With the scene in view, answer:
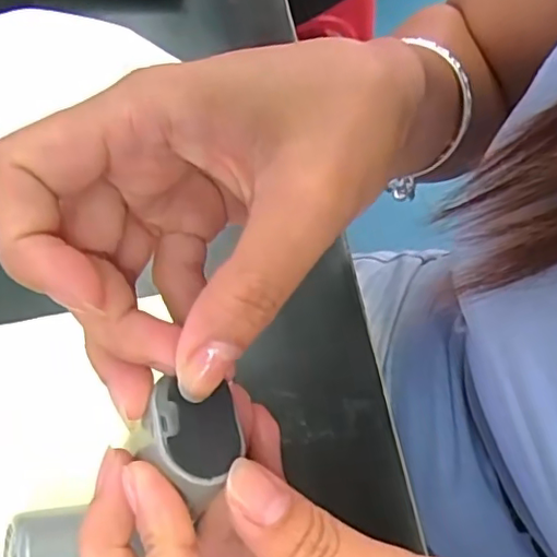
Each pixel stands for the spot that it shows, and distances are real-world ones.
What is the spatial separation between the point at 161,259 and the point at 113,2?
30.4 cm

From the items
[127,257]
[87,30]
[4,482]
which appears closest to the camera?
[127,257]

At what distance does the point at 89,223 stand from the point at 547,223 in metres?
0.148

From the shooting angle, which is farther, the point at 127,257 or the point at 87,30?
the point at 87,30

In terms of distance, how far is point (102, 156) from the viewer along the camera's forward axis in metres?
0.144

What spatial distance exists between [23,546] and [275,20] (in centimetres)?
36.6

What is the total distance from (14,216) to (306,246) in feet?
0.222

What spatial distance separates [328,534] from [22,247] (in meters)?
0.101

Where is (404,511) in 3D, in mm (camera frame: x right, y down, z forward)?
(62, 116, 320)

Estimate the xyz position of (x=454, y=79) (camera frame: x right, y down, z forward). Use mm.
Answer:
(77, -88, 282)

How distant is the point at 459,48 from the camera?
33.4 centimetres

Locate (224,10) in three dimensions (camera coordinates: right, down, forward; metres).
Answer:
(-0.038, -0.187, 0.434)

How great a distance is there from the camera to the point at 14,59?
1.247ft

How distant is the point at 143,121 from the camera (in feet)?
0.467

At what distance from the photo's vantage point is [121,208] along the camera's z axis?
165 mm

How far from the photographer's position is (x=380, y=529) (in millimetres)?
316

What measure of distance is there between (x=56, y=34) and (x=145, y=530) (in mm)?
344

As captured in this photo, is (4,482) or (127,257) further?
(4,482)

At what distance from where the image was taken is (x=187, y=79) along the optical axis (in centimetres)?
14.7

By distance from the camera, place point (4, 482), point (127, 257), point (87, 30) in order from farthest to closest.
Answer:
point (87, 30), point (4, 482), point (127, 257)

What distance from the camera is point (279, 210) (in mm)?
151

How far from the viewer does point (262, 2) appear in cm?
43.9
